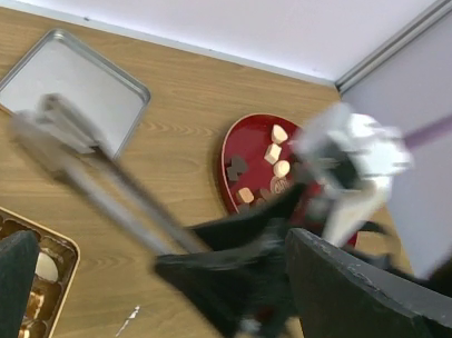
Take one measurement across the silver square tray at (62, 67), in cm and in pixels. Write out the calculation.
True size: about 18.8 cm
Edges: (20, 61), (132, 132)
Size in the image = sqrt((132 - 20)^2 + (132 - 61)^2) = 133 px
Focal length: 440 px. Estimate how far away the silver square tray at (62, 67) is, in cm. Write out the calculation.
Distance = focal length * true size / size in the image = 440 * 18.8 / 133 = 62.2 cm
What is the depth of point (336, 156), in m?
0.225
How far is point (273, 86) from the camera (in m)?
0.899
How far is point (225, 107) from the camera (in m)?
0.792
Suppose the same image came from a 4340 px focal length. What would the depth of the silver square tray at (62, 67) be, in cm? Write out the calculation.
Distance = focal length * true size / size in the image = 4340 * 18.8 / 133 = 613.5 cm
